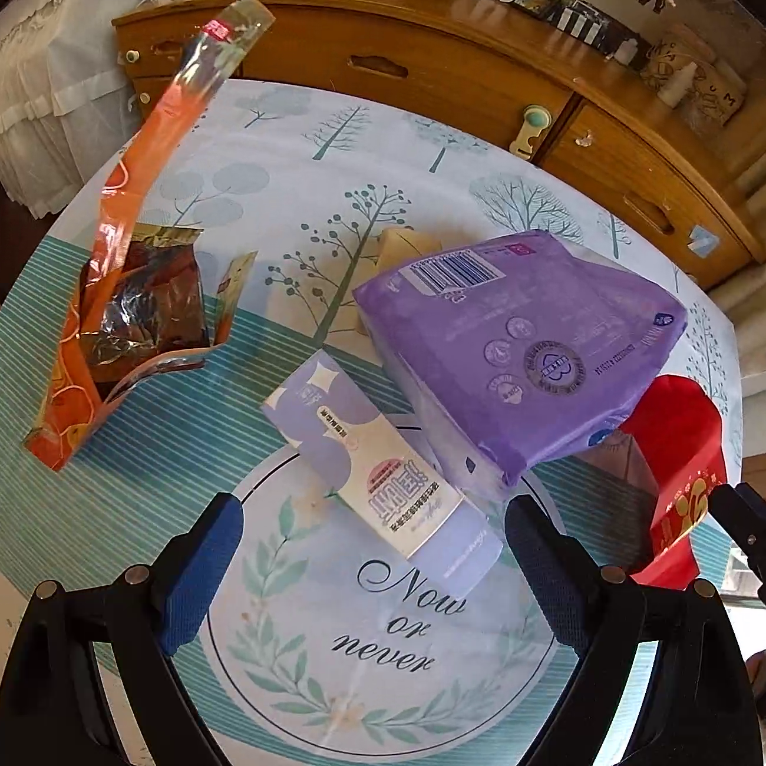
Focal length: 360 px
**Question:** Suppose the purple tissue pack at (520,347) and a cup placed at the exact middle of the image trade positions. Which way does the purple tissue pack travel, right or left?
**Answer:** left

**Question:** If an object at the centre and the purple tissue pack were listed from right to left, would the purple tissue pack be listed before or after the centre object?
**Answer:** before

